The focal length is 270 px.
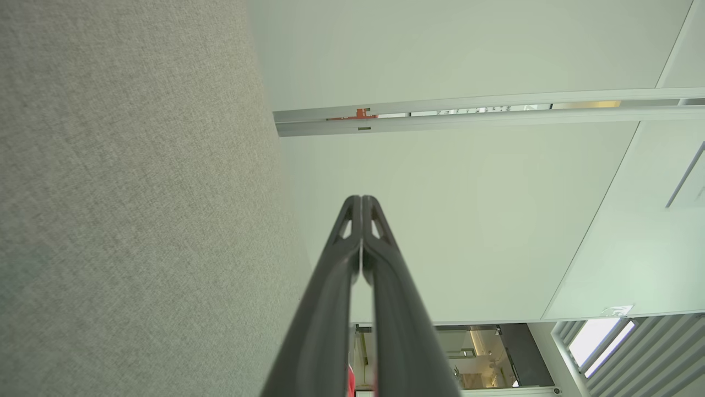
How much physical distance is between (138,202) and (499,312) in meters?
1.32

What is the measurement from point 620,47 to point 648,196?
506mm

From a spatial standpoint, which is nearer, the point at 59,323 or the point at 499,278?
the point at 59,323

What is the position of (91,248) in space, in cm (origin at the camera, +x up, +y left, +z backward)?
(-3.0, 13.5, -13.3)

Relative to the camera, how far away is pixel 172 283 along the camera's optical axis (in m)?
0.18

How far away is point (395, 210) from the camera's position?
0.86 m

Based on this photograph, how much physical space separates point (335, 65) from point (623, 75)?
0.70 meters

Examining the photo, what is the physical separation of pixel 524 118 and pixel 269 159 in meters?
0.66

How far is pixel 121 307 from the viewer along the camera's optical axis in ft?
0.48

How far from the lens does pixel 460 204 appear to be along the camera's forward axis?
83.7cm

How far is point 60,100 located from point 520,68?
779 mm

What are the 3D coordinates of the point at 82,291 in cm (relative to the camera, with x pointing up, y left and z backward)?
(-5.1, 13.6, -12.8)

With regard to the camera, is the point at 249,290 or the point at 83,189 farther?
the point at 249,290

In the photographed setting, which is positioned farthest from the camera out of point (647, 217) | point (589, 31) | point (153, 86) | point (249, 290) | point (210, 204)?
point (647, 217)

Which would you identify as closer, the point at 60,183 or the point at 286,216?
the point at 60,183

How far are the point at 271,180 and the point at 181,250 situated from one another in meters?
0.18

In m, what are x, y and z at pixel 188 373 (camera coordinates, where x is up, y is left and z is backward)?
(-0.138, 0.123, -0.195)

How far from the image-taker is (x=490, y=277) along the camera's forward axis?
1.00m

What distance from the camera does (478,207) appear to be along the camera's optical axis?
33.07 inches

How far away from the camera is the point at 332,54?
2.088ft

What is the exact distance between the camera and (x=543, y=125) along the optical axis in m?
0.69

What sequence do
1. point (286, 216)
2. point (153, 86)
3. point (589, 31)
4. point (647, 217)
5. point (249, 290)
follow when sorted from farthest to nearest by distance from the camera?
point (647, 217) → point (589, 31) → point (286, 216) → point (249, 290) → point (153, 86)

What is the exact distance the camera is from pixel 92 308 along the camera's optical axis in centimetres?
13.2
